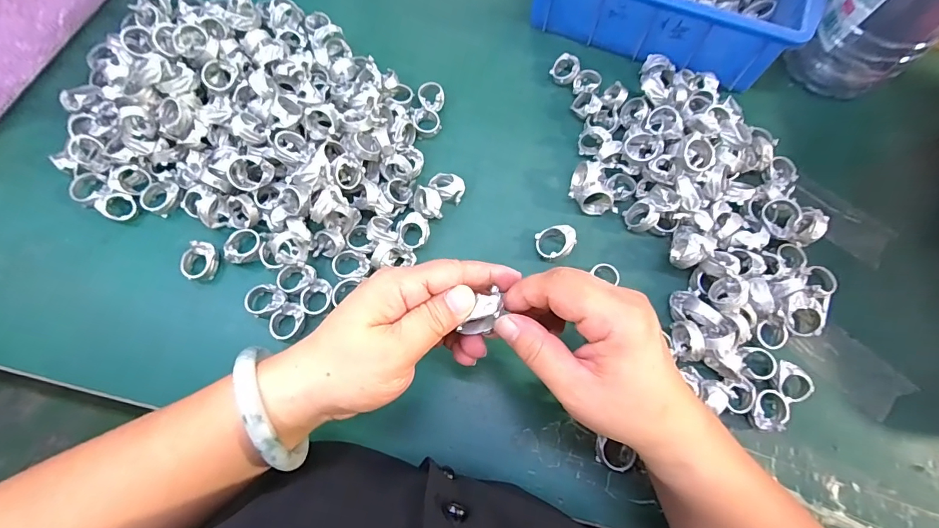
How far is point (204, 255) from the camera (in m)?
0.315
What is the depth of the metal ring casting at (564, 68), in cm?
40.0
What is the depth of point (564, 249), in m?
0.328
